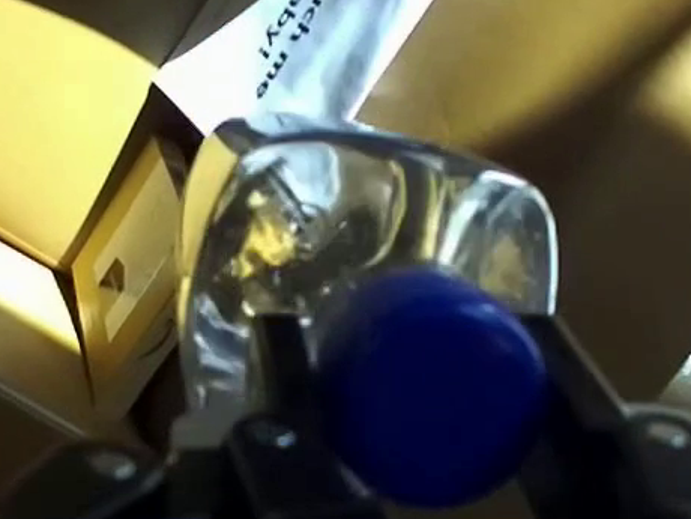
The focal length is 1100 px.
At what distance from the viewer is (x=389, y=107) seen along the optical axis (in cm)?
76.6

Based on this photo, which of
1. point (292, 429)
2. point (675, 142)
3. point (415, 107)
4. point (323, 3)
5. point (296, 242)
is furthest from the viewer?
point (323, 3)

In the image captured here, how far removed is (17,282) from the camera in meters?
1.01

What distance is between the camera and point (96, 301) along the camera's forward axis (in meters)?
0.97

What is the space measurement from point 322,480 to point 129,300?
0.82 meters

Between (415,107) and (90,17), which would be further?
(90,17)

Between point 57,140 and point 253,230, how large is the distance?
33.96 inches

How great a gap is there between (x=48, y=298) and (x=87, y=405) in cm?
17.4

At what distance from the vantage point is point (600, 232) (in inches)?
25.97

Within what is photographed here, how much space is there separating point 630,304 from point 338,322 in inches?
21.68

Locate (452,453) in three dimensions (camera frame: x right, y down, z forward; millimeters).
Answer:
(14, 26, 147)

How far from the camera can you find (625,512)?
0.399 ft

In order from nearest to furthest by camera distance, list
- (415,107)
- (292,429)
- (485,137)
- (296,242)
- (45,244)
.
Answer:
(292,429), (296,242), (485,137), (415,107), (45,244)

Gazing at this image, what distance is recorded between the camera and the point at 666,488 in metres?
0.12

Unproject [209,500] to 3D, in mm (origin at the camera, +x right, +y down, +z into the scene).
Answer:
(-15, 27, 122)

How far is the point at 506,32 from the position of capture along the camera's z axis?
712 millimetres

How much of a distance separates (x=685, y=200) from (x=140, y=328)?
0.43m

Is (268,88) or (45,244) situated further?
(45,244)

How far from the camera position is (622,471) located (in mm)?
127

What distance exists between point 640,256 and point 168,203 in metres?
0.41

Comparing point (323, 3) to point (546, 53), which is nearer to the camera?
point (546, 53)

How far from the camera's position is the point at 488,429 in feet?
0.49

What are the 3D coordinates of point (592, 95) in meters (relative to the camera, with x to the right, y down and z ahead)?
(0.139, -0.093, 0.655)
